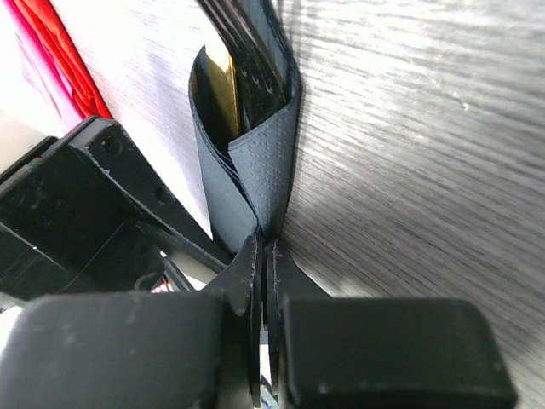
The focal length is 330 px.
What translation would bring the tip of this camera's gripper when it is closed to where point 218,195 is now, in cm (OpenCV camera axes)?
(-2.3, -2.2, 0.5)

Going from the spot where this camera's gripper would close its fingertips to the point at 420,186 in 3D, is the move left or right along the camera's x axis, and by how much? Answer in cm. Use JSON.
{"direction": "right", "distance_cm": 3.6}

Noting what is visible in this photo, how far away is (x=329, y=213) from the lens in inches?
4.32

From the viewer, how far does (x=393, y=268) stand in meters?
0.097

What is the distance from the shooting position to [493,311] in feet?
0.249

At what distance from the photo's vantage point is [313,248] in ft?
0.424

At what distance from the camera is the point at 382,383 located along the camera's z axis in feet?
0.097

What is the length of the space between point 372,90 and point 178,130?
13.7 cm

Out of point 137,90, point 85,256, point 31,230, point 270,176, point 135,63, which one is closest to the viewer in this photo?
point 270,176

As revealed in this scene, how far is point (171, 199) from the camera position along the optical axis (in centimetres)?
16.4

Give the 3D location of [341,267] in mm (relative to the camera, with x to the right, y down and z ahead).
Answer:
(24, 23, 120)

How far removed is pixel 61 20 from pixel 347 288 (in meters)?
0.334

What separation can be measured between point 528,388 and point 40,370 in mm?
100

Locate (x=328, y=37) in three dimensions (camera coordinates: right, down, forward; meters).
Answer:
(0.012, -0.038, 0.075)

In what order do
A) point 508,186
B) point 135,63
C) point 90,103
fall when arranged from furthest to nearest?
point 90,103
point 135,63
point 508,186

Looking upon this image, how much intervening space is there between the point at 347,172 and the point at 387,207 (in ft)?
0.048

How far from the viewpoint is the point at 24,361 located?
0.100 feet

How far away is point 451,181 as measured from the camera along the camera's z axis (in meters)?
0.069

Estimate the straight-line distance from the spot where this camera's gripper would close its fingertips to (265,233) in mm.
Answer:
13

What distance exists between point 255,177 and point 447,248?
0.065 metres

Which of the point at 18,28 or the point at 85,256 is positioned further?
the point at 18,28

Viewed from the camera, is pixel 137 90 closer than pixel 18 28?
Yes

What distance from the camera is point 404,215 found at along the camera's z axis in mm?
83

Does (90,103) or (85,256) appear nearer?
(85,256)

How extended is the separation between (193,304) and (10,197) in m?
0.135

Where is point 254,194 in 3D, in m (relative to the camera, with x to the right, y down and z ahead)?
(-0.007, -0.003, 0.124)

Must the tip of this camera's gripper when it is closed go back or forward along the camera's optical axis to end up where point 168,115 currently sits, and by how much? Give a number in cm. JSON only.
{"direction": "forward", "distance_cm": 3.9}
